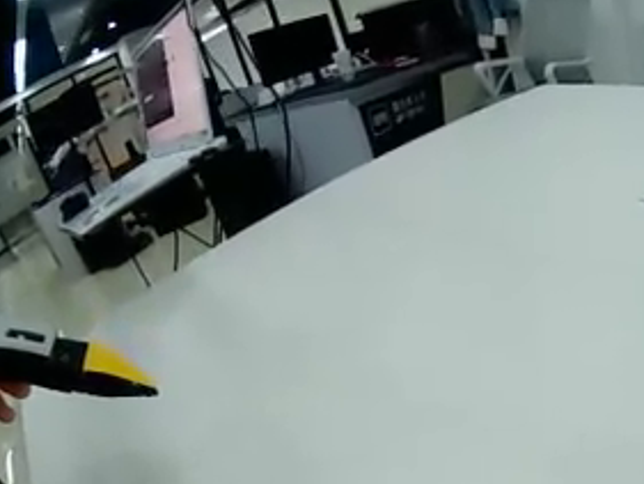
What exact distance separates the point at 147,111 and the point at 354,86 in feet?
4.709

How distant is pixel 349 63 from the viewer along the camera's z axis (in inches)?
99.12

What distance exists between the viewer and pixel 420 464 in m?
0.224

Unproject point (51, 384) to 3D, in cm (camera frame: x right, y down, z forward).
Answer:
(-16.4, 7.7, 25.0)

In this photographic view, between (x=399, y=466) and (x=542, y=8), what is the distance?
243.6cm

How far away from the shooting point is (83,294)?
3383 millimetres

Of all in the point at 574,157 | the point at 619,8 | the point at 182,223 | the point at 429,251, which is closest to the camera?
the point at 429,251

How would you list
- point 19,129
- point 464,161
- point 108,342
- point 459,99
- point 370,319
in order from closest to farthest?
point 370,319 → point 108,342 → point 464,161 → point 459,99 → point 19,129

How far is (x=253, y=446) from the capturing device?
0.278 meters

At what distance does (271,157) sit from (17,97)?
13.833 feet

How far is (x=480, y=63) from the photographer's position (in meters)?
2.332

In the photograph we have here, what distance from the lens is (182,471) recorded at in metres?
0.277

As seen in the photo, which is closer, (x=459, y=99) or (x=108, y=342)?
(x=108, y=342)

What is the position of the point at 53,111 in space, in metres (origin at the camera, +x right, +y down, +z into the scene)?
(-2.104, -1.120, 3.340)

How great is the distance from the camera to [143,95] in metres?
0.924

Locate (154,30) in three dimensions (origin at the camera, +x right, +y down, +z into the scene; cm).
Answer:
(-30.3, -39.5, 79.3)

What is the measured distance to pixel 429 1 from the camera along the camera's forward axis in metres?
2.944

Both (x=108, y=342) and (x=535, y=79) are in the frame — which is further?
(x=535, y=79)

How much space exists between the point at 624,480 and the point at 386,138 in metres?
2.204

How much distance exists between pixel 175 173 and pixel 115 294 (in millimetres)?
2684

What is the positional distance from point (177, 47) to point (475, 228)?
0.580m

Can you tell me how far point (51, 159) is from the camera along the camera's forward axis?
3669mm

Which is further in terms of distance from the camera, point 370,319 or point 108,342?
point 108,342
